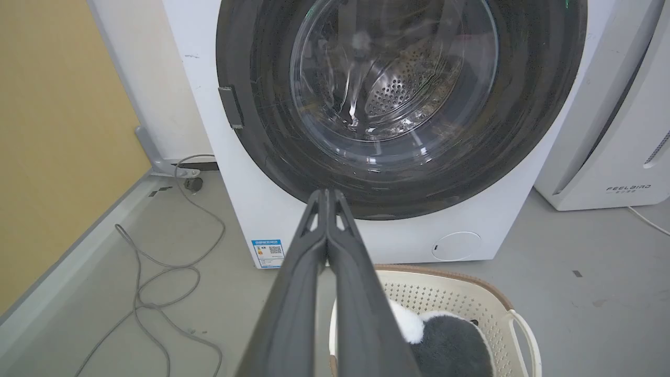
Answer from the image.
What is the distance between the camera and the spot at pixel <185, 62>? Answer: Somewhere near 362 mm.
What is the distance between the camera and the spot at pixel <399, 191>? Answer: Somewhere near 462 mm.
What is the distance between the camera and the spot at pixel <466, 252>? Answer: Somewhere near 623 mm.
